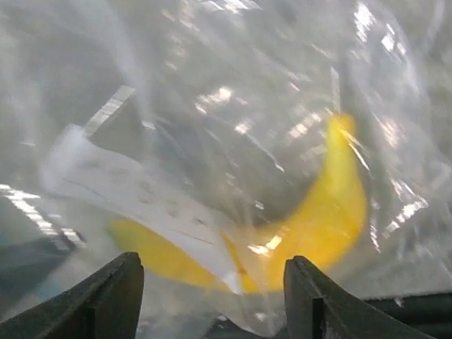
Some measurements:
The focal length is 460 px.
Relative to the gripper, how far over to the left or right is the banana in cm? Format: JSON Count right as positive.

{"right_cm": 4.9}

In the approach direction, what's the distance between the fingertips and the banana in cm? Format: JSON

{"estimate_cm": 5.8}

